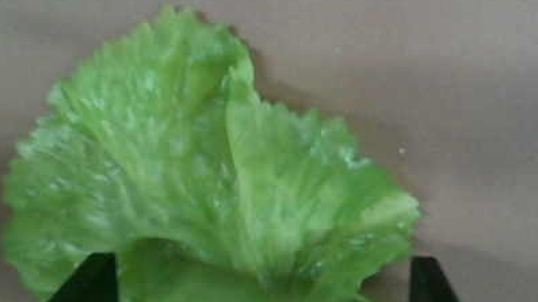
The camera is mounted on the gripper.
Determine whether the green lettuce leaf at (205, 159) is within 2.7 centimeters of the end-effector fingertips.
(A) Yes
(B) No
(B)
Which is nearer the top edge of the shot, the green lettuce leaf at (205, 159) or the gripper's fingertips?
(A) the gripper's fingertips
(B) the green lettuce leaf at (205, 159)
(B)
